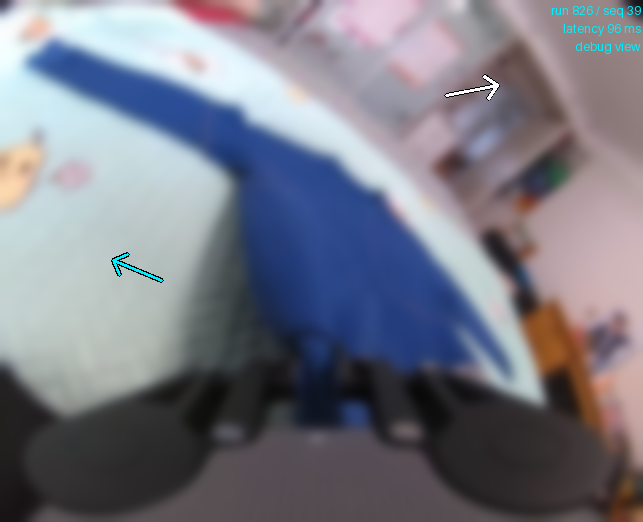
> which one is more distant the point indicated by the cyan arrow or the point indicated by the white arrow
the point indicated by the white arrow
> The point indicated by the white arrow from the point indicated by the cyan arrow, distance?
around 354.0 cm
